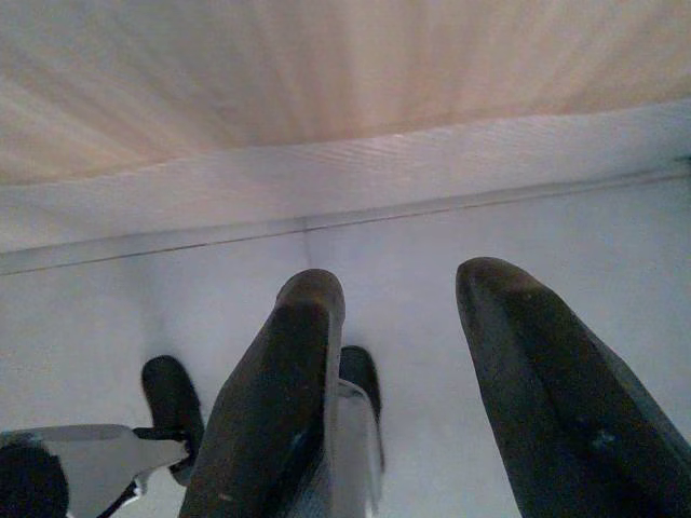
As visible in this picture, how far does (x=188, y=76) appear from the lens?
0.275 meters

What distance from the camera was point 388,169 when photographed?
0.468 metres

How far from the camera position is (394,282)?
645mm

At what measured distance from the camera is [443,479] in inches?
24.29

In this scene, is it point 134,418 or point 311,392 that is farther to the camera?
point 134,418

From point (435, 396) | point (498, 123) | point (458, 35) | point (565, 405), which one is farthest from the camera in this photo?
point (435, 396)

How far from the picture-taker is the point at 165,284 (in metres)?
0.674

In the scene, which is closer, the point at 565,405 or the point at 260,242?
the point at 565,405

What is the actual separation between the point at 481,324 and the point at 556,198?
0.620 meters

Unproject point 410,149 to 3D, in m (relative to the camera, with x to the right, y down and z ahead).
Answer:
(0.068, -0.103, 0.421)

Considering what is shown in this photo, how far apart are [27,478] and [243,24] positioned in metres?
0.352

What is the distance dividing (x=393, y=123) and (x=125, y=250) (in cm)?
50.4

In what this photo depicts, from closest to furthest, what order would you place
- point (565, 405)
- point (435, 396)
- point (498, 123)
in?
1. point (565, 405)
2. point (498, 123)
3. point (435, 396)

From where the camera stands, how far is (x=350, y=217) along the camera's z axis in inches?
25.91

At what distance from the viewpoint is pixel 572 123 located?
408mm

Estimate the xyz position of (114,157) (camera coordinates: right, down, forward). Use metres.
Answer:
(-0.200, -0.087, 0.381)

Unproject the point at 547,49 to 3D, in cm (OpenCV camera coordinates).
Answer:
(13.9, -13.8, 28.7)

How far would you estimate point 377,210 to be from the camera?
654 mm

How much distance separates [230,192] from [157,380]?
1.065 ft

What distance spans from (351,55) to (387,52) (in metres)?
0.023

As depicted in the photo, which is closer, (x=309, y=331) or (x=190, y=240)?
(x=309, y=331)

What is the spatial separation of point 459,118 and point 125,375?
2.000 feet

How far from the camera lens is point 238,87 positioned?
295mm
